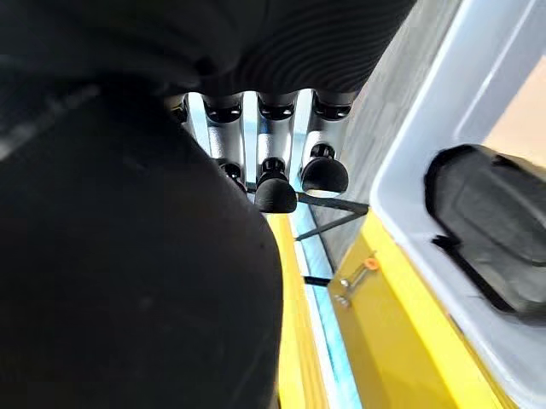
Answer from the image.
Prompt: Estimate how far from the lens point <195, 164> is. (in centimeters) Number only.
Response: 6.4

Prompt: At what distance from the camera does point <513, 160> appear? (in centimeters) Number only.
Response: 30.8

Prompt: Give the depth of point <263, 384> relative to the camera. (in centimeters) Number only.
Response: 6.4

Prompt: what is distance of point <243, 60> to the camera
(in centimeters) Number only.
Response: 6.7

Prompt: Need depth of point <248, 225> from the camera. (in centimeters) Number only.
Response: 7.0

